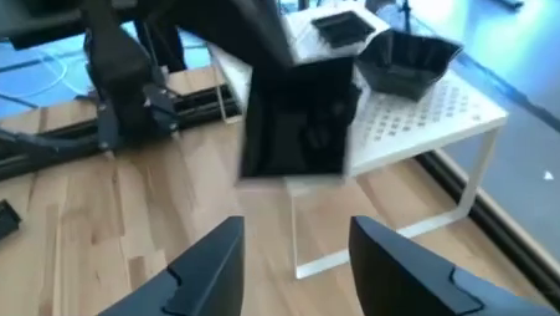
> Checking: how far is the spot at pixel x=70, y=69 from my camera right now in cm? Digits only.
251
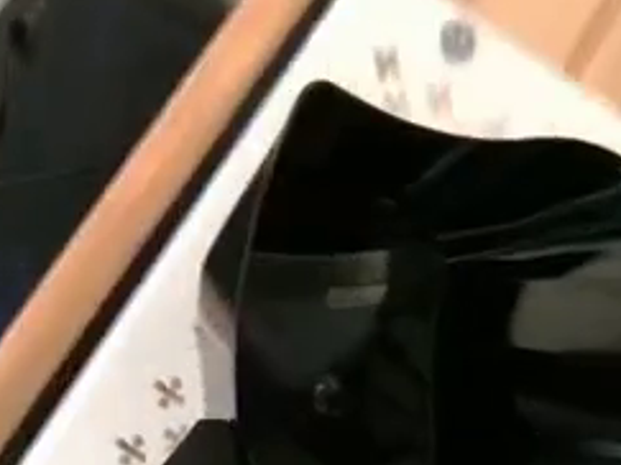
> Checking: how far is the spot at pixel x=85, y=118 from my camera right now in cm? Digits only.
70
